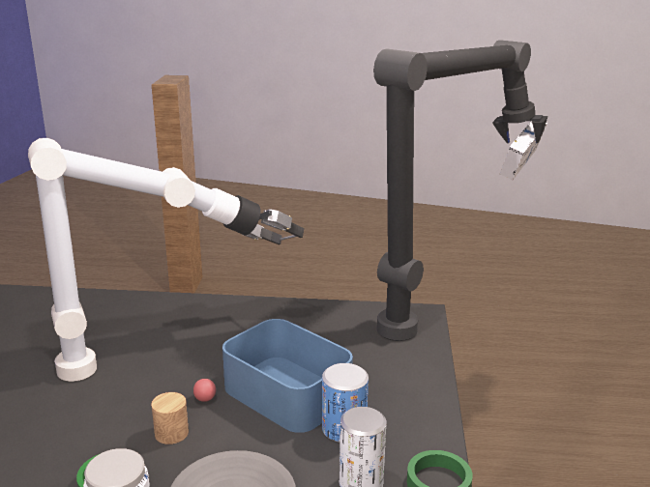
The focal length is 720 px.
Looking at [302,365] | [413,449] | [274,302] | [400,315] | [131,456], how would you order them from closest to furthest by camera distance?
[131,456] < [413,449] < [302,365] < [400,315] < [274,302]

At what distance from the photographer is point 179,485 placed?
105.8 cm

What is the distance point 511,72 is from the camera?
166.0 cm

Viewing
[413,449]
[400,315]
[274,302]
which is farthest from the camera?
[274,302]

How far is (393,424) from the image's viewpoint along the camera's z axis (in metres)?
1.224

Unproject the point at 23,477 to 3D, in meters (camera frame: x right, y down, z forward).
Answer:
(-0.460, 0.358, 1.096)

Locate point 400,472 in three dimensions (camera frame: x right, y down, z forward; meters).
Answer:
(0.117, 0.353, 1.118)

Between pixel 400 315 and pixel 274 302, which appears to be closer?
pixel 400 315

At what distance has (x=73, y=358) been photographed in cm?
131.9

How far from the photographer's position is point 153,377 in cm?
134.1

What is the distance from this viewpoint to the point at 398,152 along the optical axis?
4.264ft

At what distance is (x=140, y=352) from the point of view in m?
1.419

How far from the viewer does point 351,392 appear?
44.72 inches

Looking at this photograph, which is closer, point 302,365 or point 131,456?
point 131,456

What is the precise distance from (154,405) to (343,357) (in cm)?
33.7

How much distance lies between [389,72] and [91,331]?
2.619ft

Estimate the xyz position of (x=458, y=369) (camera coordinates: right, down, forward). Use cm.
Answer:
(53.2, 50.2, 289.2)

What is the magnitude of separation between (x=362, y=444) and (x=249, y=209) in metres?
0.514

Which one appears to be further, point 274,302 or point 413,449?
point 274,302

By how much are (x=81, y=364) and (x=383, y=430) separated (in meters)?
0.603

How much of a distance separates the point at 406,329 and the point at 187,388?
1.468 feet

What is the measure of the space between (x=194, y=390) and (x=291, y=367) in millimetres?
199

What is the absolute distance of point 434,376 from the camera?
1.355m
